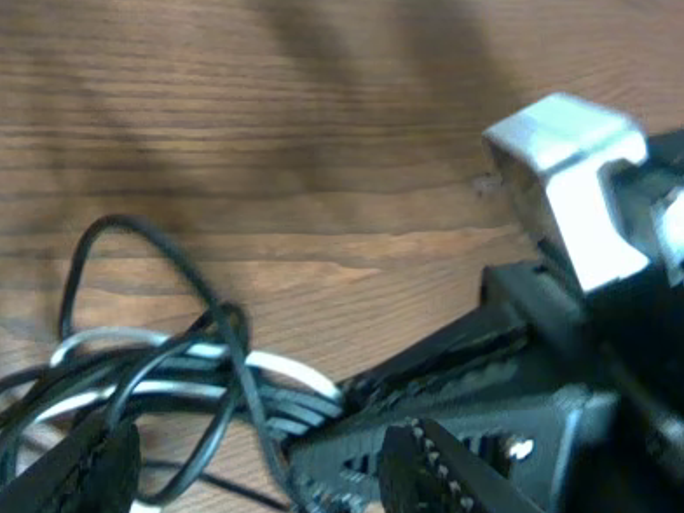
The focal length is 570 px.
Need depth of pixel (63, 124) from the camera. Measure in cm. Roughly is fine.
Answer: 24
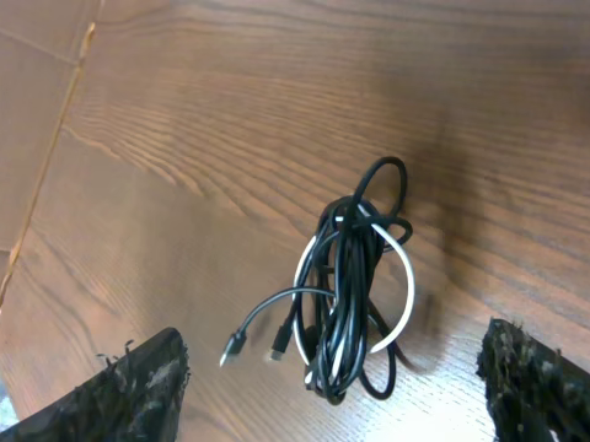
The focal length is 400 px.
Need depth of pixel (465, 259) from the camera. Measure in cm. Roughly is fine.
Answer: 25
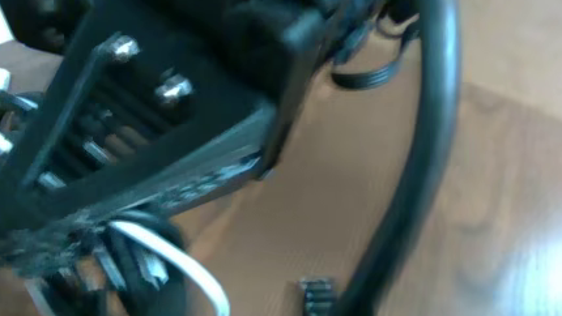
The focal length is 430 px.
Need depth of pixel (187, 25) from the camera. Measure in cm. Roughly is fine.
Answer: 13
